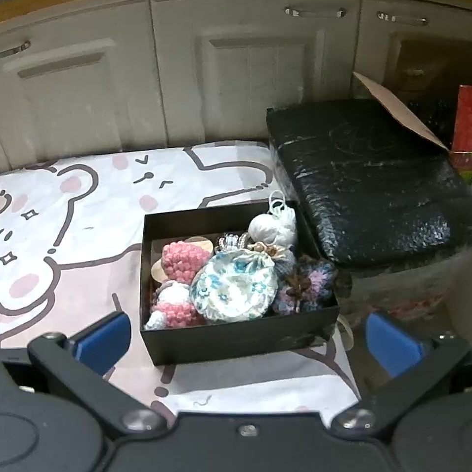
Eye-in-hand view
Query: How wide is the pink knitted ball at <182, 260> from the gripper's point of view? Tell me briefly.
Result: The estimated width of the pink knitted ball at <182, 260> is 4.4 centimetres.
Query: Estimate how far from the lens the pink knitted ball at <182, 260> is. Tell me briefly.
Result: The pink knitted ball at <182, 260> appears at a camera distance of 38.2 centimetres.
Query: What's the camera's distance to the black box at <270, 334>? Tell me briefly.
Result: The black box at <270, 334> is at a depth of 35.0 centimetres.
